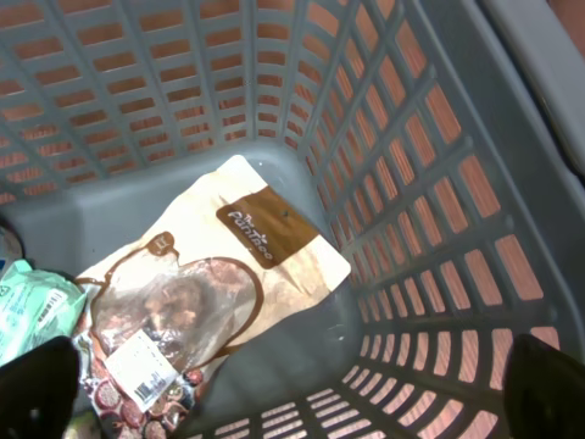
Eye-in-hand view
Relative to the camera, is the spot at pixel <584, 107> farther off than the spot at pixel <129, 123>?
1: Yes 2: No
2: No
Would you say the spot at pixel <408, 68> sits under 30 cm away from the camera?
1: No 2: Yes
2: Yes
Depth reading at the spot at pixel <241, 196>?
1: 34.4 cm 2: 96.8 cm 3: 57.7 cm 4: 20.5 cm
1: 34.4 cm
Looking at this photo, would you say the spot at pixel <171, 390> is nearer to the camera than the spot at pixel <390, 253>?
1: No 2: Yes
1: No
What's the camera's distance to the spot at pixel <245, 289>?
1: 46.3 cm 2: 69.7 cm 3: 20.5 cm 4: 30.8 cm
4: 30.8 cm
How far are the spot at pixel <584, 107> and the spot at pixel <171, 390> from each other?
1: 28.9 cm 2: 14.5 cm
1: 28.9 cm
